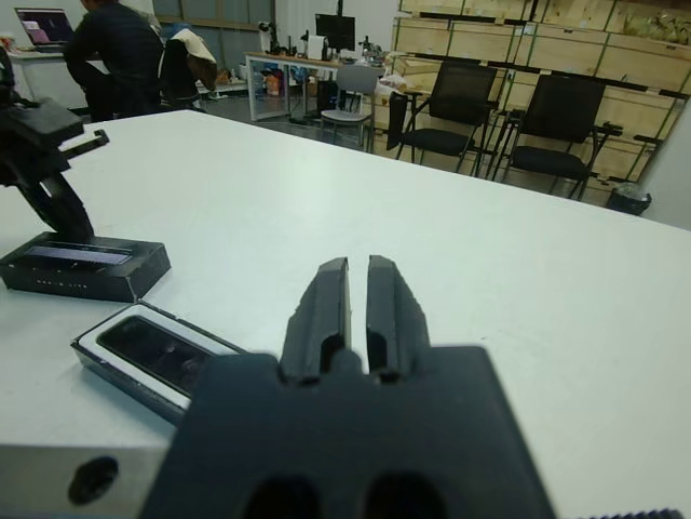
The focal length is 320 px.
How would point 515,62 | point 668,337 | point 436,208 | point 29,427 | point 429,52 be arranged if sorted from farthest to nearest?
point 429,52 > point 515,62 > point 436,208 > point 668,337 > point 29,427

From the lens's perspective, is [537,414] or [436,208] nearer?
[537,414]

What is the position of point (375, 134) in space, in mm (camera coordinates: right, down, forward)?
(171, -1296, 2909)

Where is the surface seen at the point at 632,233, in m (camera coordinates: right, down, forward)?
(0.387, -0.062, 0.445)

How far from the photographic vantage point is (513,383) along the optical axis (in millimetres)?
223

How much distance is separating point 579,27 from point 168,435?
3163 millimetres

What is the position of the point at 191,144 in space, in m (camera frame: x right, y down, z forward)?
(-0.312, -0.252, 0.606)

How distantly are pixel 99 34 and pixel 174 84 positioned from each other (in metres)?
0.473

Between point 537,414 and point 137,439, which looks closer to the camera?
point 137,439

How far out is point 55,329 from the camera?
0.745ft

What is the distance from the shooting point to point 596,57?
6.883 feet

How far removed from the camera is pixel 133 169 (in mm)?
488

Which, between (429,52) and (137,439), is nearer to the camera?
(137,439)

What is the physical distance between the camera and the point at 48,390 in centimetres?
18.8

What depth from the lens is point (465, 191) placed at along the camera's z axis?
0.522 m

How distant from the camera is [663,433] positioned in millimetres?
200

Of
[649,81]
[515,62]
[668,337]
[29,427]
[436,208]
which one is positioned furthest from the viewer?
[515,62]

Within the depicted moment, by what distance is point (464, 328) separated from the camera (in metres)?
0.264

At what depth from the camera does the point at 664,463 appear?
183 mm

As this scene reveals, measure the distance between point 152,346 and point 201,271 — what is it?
11.3cm

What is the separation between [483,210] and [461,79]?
248.9 centimetres

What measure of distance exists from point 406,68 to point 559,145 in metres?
1.533

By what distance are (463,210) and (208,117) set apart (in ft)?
2.257
